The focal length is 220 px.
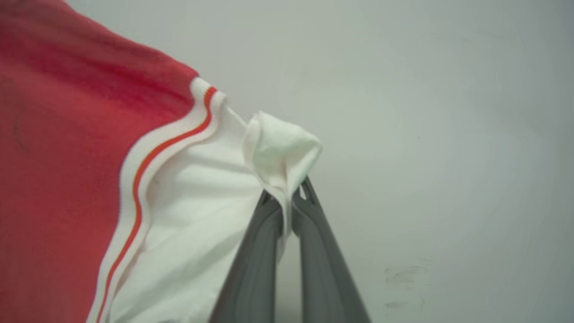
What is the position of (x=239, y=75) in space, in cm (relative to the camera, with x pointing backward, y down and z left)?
(-32.2, -12.4, 7.0)

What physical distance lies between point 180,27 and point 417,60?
1.134 ft

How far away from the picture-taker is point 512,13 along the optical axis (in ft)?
0.95

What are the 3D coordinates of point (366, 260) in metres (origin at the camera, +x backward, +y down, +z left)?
(-0.297, 0.138, -0.109)

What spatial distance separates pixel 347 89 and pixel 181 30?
0.26 metres

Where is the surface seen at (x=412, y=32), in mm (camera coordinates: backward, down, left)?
(-301, -178, -177)

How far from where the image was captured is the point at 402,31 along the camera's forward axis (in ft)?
0.99

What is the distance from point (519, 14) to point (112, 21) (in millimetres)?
597

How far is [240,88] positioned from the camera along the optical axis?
0.32 m

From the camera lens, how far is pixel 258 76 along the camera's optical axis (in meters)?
0.32

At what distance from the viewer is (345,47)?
31.0 cm

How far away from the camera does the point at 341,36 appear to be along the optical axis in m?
0.31

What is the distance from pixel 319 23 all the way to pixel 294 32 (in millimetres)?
37

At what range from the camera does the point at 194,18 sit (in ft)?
1.03

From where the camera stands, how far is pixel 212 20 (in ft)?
1.03

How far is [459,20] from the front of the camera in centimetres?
29.5

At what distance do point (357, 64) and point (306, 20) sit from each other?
0.10m

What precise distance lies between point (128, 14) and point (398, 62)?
0.40 metres
